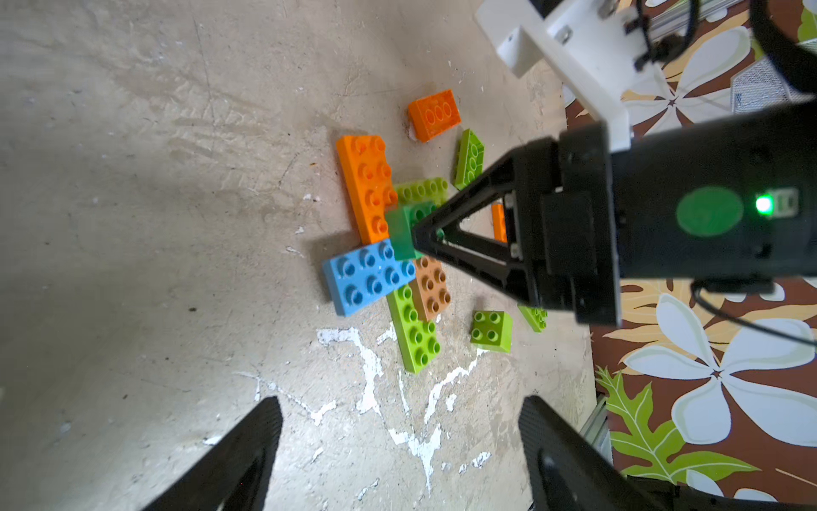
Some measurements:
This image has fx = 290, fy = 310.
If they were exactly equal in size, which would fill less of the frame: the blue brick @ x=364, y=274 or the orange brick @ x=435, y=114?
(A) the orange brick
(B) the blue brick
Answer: A
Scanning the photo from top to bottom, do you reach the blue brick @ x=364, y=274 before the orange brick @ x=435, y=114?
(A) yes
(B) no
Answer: B
